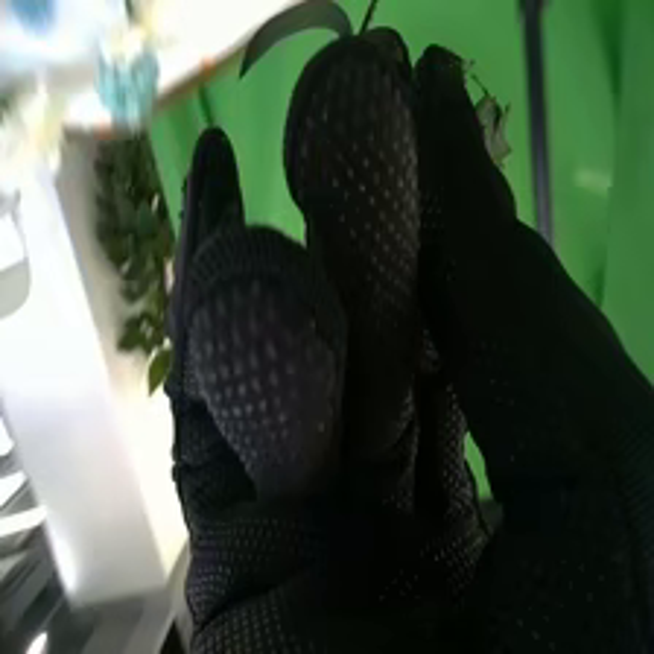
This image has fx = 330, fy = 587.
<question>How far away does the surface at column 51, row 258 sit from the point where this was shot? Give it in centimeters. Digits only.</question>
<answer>259.1</answer>
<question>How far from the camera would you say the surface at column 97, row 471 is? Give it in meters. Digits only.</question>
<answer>2.903</answer>
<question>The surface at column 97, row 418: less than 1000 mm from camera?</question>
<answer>No</answer>
